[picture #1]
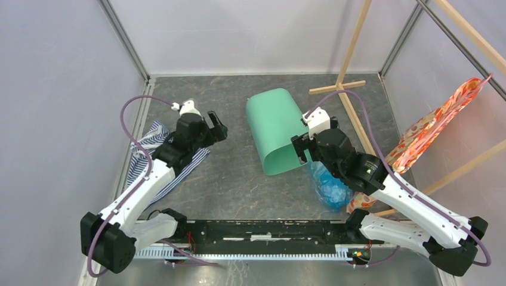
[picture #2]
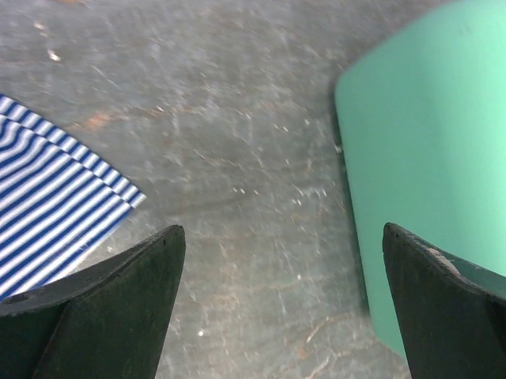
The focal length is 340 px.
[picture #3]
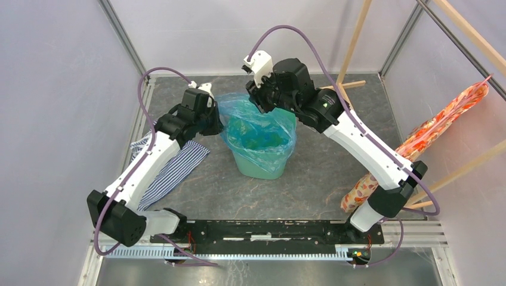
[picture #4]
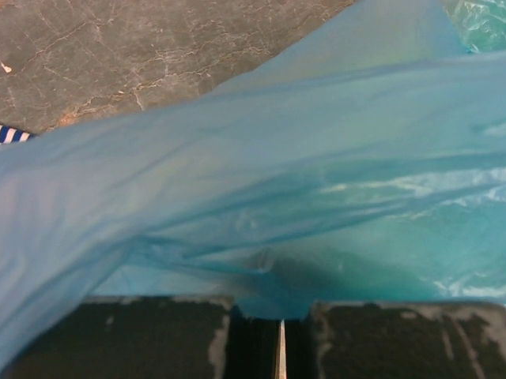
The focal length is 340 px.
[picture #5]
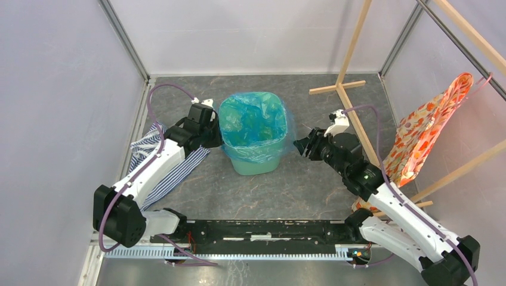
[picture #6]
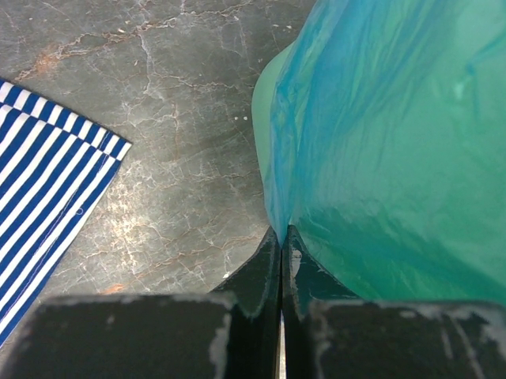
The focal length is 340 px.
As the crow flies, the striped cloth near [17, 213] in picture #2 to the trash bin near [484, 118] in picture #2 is 0.327 m.
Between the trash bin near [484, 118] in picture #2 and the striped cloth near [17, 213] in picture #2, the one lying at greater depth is the striped cloth.
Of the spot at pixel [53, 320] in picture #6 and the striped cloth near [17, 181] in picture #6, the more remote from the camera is the striped cloth near [17, 181] in picture #6.
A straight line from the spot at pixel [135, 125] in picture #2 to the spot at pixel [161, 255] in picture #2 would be 0.202 m long.
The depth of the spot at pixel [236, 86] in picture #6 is 0.263 m.
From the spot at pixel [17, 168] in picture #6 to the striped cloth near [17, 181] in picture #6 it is 0.010 m.
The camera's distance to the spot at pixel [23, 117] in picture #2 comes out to 0.269 m.
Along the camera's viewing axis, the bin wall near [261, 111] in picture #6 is 0.269 m out.
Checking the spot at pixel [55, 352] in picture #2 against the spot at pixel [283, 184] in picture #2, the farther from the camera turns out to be the spot at pixel [283, 184] in picture #2.
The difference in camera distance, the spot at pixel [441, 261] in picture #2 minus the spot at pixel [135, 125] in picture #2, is -0.205 m.
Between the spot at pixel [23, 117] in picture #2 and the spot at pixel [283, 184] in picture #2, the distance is 0.219 m.
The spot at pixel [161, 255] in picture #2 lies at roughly 0.124 m from the camera.
